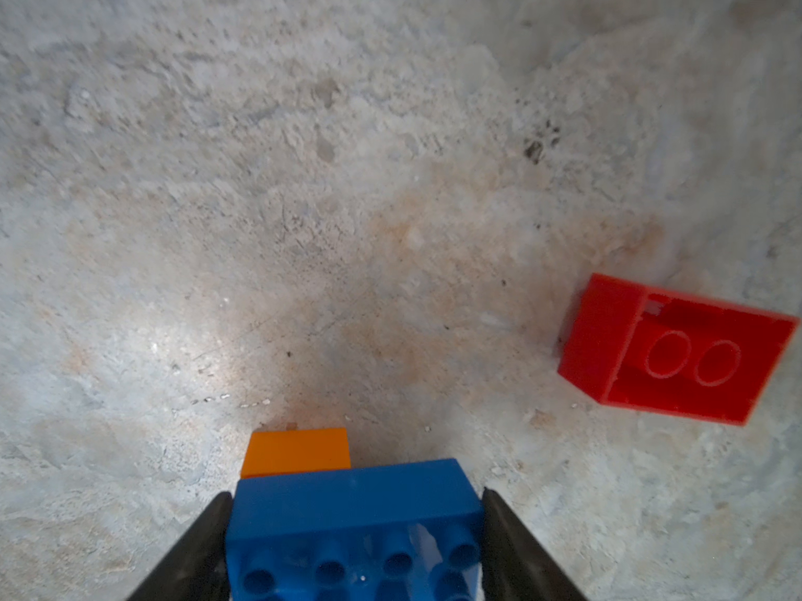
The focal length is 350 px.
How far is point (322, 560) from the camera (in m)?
0.08
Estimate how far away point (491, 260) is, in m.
0.10
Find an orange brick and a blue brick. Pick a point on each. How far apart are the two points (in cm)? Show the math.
Orange brick: at (295, 452), depth ~ 10.0 cm
Blue brick: at (352, 533), depth ~ 7.9 cm
Gap across the image ~ 1.8 cm
Depth gap = 10.0 - 7.9 = 2.1 cm
Total distance = sqrt(gap across the image**2 + depth gap**2) = sqrt(1.8**2 + 2.1**2) = 2.8 cm
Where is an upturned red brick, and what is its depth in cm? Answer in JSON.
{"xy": [673, 349], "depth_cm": 8.5}
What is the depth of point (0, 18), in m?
0.08
